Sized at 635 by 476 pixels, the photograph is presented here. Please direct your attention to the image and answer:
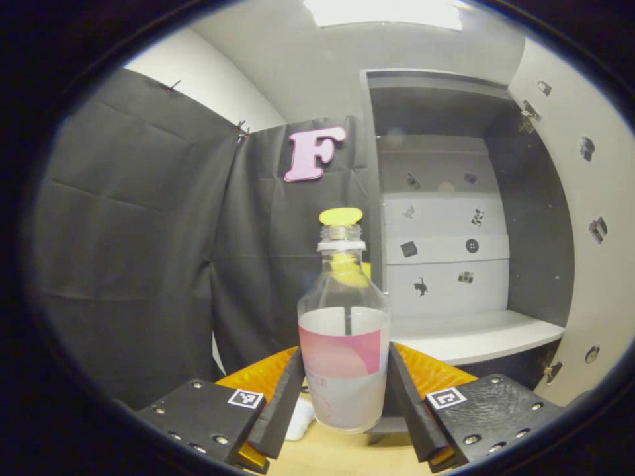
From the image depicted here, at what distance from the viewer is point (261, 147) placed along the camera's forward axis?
1.049 meters

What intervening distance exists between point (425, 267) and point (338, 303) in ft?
1.610

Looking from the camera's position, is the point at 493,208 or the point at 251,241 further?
the point at 251,241

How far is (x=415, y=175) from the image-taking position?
0.573 meters

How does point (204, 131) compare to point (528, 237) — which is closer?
point (528, 237)

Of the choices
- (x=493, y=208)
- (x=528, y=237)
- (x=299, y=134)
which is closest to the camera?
(x=528, y=237)

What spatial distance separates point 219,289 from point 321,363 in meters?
0.931

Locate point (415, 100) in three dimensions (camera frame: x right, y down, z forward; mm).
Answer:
(223, -387, 372)

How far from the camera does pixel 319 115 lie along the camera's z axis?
7.725 feet

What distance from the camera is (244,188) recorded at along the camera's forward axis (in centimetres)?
98.5

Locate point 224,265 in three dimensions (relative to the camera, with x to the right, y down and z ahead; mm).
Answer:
(-430, 139, 900)

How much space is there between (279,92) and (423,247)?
100.35 inches

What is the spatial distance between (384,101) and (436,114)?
0.167 metres

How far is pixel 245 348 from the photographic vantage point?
84.1 centimetres

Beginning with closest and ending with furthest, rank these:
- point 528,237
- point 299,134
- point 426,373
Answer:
point 426,373 → point 528,237 → point 299,134

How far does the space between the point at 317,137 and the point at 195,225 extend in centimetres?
75.5

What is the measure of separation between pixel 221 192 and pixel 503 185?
3.889 ft

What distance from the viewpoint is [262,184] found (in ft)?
3.166

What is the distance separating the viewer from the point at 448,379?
6.8 cm

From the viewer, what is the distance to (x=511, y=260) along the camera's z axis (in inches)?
15.73

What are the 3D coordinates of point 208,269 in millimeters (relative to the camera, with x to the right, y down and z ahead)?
(-519, 162, 892)

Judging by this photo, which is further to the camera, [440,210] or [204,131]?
[204,131]

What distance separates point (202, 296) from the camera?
82.9 cm
